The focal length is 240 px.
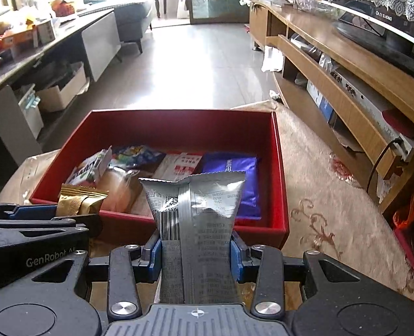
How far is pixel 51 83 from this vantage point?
0.779 m

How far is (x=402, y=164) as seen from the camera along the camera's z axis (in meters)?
0.324

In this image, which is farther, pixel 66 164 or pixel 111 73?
pixel 111 73

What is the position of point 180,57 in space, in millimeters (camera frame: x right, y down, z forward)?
(-161, -707, 1443)

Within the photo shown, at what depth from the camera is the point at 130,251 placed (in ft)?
0.302

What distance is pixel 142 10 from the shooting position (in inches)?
52.64

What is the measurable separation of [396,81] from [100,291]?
566mm

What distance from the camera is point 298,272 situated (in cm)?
8.2

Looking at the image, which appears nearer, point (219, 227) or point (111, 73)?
point (219, 227)

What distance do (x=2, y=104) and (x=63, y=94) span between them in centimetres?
36.6

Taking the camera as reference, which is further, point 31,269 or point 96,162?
point 96,162

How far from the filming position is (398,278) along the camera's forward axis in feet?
0.671

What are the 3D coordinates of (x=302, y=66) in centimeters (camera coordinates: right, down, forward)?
(27.7, -29.6, 62.6)

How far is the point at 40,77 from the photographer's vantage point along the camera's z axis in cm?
73.6

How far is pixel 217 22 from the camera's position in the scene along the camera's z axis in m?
2.275

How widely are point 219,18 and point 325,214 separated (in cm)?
260.6

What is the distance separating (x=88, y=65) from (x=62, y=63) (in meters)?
0.124
